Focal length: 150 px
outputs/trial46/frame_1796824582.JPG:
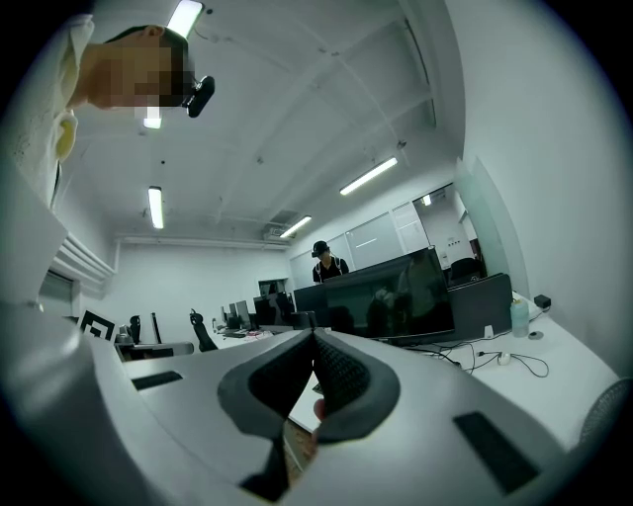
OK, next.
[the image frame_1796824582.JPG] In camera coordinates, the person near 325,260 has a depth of 1.79 m.
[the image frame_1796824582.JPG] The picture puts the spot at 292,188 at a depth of 3.34 m.
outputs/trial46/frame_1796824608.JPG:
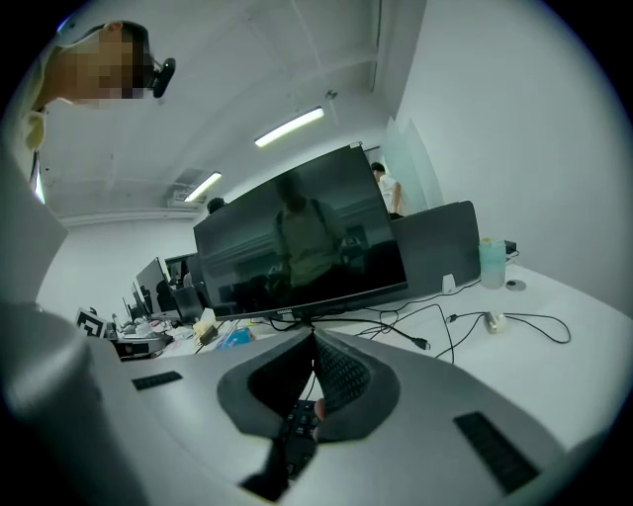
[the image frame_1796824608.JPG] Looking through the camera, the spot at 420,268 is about 0.36 m away.
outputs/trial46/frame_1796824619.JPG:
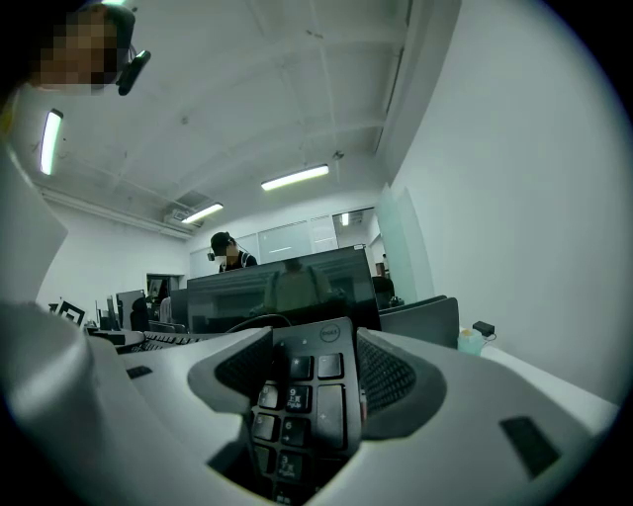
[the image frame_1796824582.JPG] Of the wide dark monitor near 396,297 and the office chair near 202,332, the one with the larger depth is the office chair.
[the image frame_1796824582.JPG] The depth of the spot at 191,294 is 2.90 m.
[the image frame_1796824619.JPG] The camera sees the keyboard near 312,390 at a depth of 0.08 m.
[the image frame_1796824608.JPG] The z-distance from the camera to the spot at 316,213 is 0.33 m.
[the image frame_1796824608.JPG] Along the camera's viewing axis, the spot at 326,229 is 0.33 m out.
